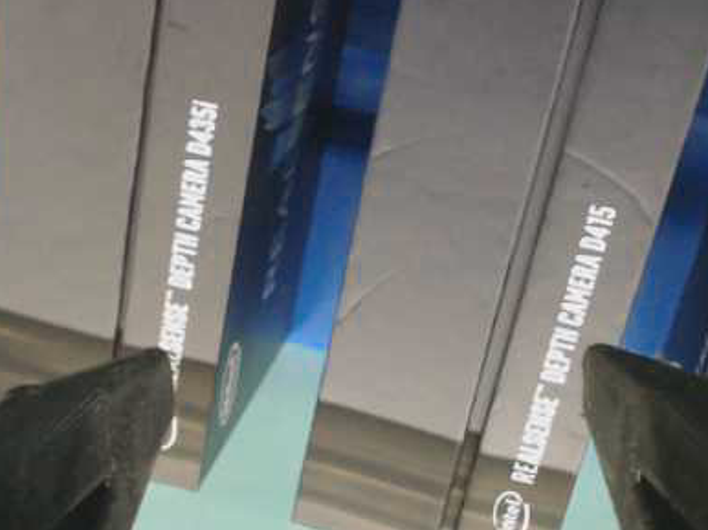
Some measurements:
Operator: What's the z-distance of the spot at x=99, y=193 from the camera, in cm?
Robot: About 23.1 cm
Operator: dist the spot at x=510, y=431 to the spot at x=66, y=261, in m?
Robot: About 0.093 m
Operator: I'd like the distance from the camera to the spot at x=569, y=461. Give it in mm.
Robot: About 231 mm
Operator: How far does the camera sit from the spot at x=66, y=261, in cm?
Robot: About 23.6 cm
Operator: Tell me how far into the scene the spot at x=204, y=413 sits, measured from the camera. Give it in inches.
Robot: About 9.7 in
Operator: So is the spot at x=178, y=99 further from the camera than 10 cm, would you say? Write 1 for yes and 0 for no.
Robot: 1
